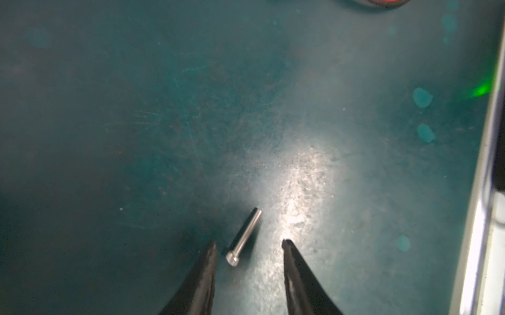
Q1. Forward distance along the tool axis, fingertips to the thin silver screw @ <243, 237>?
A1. 2 centimetres ahead.

